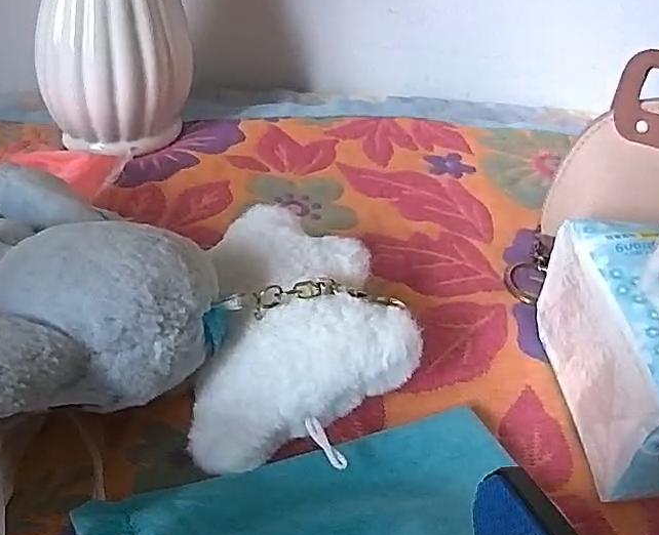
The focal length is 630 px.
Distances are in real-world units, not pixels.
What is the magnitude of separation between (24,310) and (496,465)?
140 millimetres

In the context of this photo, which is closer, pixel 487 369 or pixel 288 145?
pixel 487 369

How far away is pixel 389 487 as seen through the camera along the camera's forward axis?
0.556 feet

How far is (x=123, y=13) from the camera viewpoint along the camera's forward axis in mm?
300

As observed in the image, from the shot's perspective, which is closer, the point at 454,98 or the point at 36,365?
the point at 36,365

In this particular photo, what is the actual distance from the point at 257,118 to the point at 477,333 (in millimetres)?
219

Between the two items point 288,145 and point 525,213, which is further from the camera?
point 288,145

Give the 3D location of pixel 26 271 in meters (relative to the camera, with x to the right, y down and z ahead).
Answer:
(-0.080, 0.001, 0.155)

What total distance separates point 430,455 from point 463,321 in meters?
0.080

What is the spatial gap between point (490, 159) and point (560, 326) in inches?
6.57

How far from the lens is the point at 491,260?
28.6cm

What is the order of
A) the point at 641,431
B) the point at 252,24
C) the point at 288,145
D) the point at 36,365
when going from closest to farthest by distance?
the point at 36,365, the point at 641,431, the point at 288,145, the point at 252,24

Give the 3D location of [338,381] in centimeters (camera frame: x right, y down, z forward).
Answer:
(0.3, 3.2, 17.6)

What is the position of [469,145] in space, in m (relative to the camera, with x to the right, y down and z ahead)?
(0.088, -0.075, 0.379)

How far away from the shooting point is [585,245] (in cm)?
20.5

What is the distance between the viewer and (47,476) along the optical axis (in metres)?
0.171

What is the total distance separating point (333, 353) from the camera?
0.578 feet

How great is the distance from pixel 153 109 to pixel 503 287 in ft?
0.685

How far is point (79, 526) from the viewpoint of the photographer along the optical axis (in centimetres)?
14.7

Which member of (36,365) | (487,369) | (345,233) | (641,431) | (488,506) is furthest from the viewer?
(345,233)

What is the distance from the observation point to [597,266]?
0.645 ft

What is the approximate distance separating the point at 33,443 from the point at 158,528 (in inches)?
2.35

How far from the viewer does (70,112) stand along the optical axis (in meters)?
0.325
